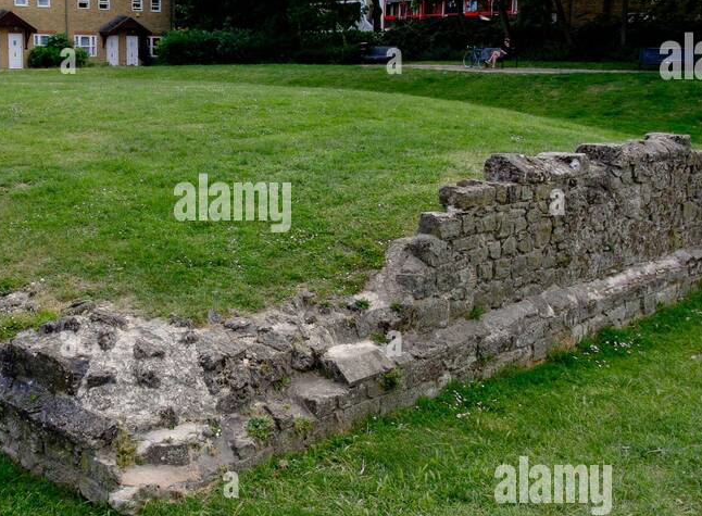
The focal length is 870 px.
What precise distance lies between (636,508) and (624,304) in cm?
589

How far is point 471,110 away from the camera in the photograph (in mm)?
22604

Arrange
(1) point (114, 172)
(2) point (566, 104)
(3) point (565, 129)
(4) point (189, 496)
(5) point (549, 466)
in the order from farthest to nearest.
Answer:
(2) point (566, 104) → (3) point (565, 129) → (1) point (114, 172) → (5) point (549, 466) → (4) point (189, 496)

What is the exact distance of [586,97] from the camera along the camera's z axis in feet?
104

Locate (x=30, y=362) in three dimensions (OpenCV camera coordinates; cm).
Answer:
(-287, 94, 750)

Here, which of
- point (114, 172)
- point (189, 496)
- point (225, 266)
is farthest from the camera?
point (114, 172)

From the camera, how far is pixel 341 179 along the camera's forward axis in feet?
44.2

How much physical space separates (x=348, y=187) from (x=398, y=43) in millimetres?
38203

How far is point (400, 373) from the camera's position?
890cm

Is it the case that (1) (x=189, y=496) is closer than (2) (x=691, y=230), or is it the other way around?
(1) (x=189, y=496)

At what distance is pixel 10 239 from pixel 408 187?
5.75 metres

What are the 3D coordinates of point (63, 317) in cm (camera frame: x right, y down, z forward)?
(-275, 57, 805)

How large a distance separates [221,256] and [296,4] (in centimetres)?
4316

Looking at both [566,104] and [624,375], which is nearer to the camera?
[624,375]

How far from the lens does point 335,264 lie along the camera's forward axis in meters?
10.2

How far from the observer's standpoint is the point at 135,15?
60.8m

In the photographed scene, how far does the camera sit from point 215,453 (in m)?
7.24

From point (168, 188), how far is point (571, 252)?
18.6 feet

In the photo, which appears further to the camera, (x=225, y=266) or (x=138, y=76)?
(x=138, y=76)

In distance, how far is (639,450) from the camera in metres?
8.46

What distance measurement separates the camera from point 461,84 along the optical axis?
3561 centimetres

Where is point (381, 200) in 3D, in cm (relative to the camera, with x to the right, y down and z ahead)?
(41, -81, 1236)

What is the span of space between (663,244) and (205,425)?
9179mm
